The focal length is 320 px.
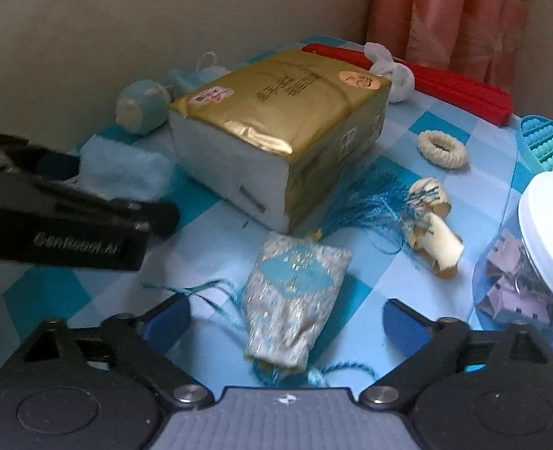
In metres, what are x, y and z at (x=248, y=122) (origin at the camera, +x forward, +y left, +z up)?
(0.167, 0.015, 0.054)

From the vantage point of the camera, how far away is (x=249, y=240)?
19.2cm

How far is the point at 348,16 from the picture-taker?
0.482 metres

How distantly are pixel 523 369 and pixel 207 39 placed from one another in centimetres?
37.7

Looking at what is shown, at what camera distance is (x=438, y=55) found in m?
0.412

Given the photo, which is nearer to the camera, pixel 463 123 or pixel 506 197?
pixel 506 197

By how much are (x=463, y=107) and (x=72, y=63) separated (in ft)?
1.338

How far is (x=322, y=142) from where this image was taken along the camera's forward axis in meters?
0.171

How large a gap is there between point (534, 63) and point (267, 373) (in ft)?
3.618

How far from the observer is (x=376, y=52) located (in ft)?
1.056

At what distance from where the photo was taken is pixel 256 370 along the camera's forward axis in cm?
13.8

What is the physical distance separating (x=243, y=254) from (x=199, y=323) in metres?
0.049

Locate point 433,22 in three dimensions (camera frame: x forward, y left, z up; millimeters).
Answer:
(380, -235, 306)

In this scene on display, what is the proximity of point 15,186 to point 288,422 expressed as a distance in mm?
123

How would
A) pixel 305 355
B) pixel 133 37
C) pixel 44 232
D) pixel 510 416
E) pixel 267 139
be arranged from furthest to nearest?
pixel 133 37 > pixel 267 139 > pixel 305 355 > pixel 44 232 > pixel 510 416

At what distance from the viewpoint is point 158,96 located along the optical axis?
243mm

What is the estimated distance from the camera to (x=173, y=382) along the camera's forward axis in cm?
6.1

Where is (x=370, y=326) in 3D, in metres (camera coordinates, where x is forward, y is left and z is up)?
(0.158, -0.048, -0.052)

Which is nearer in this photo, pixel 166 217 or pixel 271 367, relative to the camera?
pixel 271 367

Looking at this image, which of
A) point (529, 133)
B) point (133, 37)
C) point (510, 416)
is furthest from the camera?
point (529, 133)

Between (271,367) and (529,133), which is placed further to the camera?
(529,133)

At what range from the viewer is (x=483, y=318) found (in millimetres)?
154

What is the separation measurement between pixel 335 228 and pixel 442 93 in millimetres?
255
